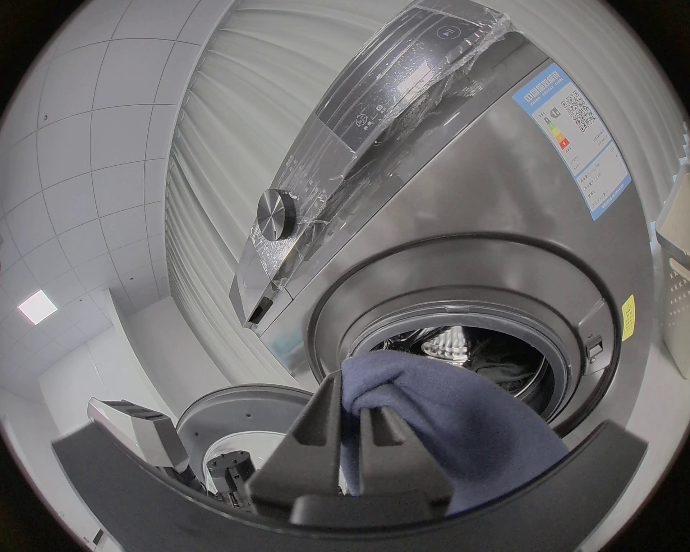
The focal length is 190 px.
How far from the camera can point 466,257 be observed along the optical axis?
0.138 metres

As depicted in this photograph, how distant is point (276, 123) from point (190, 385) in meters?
4.136

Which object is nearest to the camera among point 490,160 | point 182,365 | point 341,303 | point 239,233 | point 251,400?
point 490,160

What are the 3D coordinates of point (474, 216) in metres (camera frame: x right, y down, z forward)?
(0.096, -0.044, 0.119)

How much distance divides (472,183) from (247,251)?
30.1 cm

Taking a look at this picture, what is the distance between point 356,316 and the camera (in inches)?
8.89

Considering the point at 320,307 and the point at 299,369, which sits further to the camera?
the point at 299,369

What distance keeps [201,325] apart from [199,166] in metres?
2.397

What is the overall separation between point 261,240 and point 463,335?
0.548 m

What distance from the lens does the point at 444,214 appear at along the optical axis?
129 millimetres

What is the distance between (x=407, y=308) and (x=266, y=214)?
0.616ft

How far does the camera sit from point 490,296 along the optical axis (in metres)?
0.141

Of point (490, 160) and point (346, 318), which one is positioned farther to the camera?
point (346, 318)

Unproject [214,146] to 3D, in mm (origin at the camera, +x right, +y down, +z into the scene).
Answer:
(-887, -872, 933)

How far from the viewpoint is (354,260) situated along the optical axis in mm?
183

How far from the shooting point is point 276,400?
27.6 cm

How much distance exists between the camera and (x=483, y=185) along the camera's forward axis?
0.106m

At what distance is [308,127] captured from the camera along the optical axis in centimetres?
15.3

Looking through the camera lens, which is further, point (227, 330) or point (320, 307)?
point (227, 330)

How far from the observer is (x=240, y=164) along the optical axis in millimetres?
879

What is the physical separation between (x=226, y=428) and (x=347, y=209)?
41.4 cm

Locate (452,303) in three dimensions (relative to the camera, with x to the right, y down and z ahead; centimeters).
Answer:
(10.0, 2.6, 15.9)

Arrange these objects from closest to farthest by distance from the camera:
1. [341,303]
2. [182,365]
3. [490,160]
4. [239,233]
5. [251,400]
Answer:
1. [490,160]
2. [341,303]
3. [251,400]
4. [239,233]
5. [182,365]
